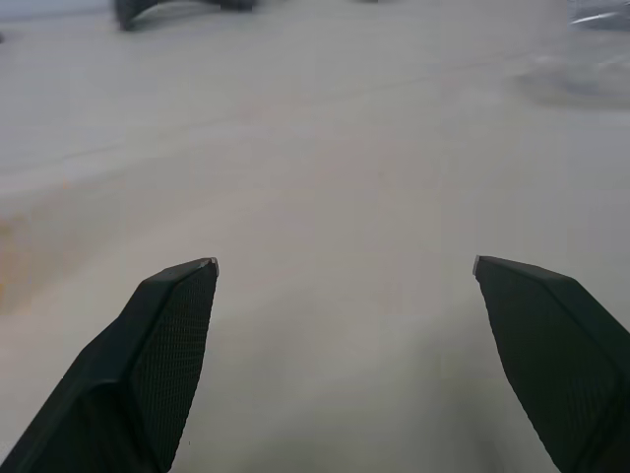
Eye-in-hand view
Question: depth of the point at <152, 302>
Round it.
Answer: 3 in

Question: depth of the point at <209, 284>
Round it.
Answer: 4 in

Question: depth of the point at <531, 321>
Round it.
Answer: 3 in

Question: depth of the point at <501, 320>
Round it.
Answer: 3 in

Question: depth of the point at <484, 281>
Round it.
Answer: 4 in

